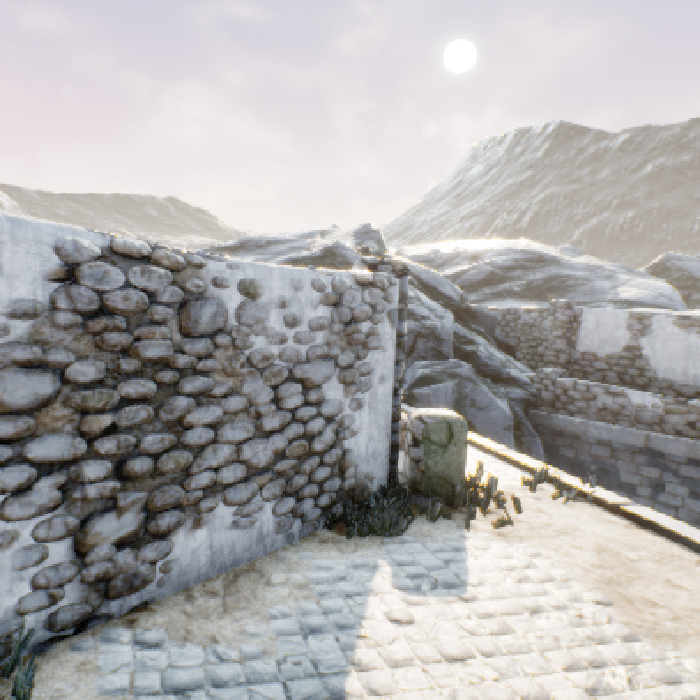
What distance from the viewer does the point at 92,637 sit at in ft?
13.9

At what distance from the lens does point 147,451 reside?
459cm

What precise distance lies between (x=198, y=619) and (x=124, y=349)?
2.22 m

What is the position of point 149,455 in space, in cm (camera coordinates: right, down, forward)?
(-165, 85, 461)

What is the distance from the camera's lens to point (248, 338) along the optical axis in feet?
17.7

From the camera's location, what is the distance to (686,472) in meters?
14.1

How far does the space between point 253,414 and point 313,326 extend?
1.22 metres

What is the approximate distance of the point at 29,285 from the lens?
3659mm

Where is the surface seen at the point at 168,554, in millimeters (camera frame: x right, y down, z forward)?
(-1554, 1711, 4882)

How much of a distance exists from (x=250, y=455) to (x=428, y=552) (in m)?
2.24

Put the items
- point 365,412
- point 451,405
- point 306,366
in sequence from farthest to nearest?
point 451,405 > point 365,412 > point 306,366

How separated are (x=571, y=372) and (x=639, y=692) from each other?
13.6 m

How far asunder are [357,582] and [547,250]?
96.5 ft

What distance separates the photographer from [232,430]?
5.34m

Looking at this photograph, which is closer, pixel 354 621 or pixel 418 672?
pixel 418 672

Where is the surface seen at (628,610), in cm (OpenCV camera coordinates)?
(244, 228, 550)

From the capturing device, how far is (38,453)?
3.85 metres

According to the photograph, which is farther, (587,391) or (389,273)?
(587,391)

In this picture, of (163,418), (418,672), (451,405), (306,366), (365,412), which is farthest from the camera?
(451,405)

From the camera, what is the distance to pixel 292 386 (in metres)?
5.99

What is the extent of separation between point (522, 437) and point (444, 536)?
977cm

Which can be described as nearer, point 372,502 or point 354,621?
point 354,621

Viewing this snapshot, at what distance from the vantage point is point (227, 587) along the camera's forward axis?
5.16 meters
